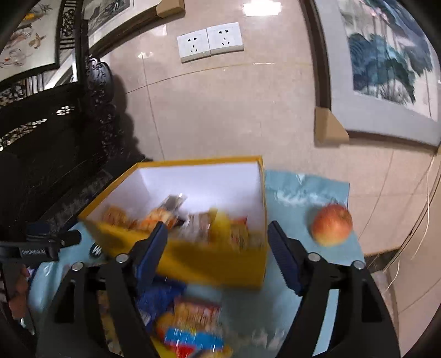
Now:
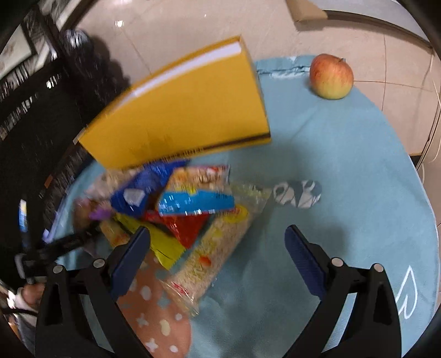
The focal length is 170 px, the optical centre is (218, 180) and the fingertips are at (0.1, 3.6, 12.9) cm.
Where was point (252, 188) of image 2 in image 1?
[237, 334]
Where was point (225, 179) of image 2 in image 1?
[217, 320]
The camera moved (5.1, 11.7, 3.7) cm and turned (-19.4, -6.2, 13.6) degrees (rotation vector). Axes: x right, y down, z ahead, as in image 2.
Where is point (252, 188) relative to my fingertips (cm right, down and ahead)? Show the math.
Match in image 1: (237, 334)
Lens distortion: too large to triangulate
Estimated depth ≈ 16.1 cm
Right of the camera = (x - centre x) * depth / focal length = (252 - 218) * 16.1 / 170 = 3.2 cm
Down from the camera = (y - centre y) * depth / focal length = (188 - 180) * 16.1 / 170 = 0.8 cm
From the fingertips = (right, down, depth) - fingertips = (3.2, 0.8, 16.1) - (0.1, 3.6, 12.9) = (3.1, -2.8, 3.2) cm
If I closed now, would that point be between the fingertips? no
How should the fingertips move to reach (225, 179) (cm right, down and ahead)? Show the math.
Match in image 1: (217, 320)
Lens distortion: too large to triangulate
Estimated depth ≈ 18.1 cm
Right of the camera = (x - centre x) * depth / focal length = (225 - 218) * 18.1 / 170 = 0.7 cm
Down from the camera = (y - centre y) * depth / focal length = (179 - 180) * 18.1 / 170 = -0.1 cm
From the fingertips = (right, down, depth) - fingertips = (0.7, -0.1, 18.1) - (0.1, 3.6, 12.9) = (0.6, -3.7, 5.2) cm
If I closed now, would that point be between the fingertips? no
